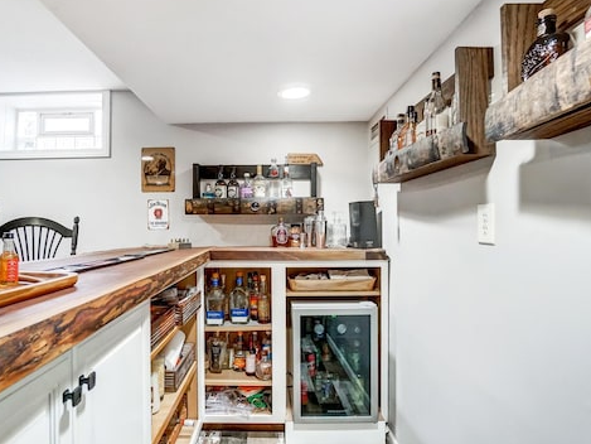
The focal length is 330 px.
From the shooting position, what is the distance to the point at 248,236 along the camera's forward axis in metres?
2.62

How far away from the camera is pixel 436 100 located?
4.48 ft

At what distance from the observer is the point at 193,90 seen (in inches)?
74.6

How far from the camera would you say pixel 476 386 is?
121 centimetres

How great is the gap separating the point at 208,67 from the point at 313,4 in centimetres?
66

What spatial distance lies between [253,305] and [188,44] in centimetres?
152

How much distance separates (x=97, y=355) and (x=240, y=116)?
200cm

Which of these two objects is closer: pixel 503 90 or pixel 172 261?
pixel 503 90

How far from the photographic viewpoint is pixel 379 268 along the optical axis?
2072 mm

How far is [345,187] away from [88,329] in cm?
224

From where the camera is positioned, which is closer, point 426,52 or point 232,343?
point 426,52

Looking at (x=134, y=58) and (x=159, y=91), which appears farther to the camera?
(x=159, y=91)

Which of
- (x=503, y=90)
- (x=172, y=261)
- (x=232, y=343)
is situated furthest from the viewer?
(x=232, y=343)

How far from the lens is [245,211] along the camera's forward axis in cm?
239

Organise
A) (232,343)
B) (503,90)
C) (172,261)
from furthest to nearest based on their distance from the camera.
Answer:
(232,343) > (172,261) > (503,90)

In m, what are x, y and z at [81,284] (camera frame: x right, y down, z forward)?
(-0.57, 0.16, 0.82)

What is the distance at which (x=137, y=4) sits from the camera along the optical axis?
113 centimetres

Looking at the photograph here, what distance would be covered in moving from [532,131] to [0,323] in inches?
43.8

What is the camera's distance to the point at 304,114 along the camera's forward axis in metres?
2.41

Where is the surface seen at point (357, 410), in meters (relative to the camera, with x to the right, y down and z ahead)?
(0.36, 1.12, 1.98)

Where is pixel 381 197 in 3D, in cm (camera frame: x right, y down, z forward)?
(54, -16, 221)

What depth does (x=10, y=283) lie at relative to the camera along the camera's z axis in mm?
707

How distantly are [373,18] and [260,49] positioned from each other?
49cm
